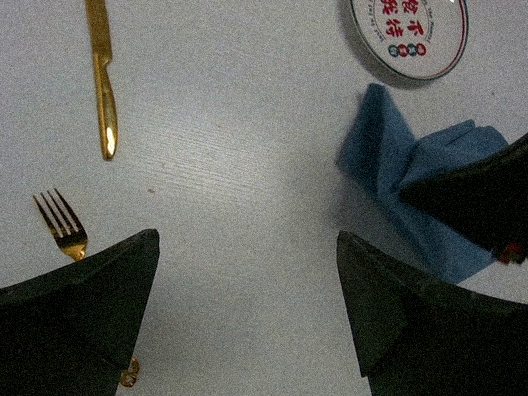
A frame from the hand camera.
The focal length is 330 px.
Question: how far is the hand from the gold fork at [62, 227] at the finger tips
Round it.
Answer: 24 centimeters.

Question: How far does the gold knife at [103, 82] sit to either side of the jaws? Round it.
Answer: Left by 15 centimeters.

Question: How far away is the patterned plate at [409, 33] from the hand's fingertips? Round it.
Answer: 45 centimeters.

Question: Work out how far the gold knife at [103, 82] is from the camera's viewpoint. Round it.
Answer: 32 centimeters.

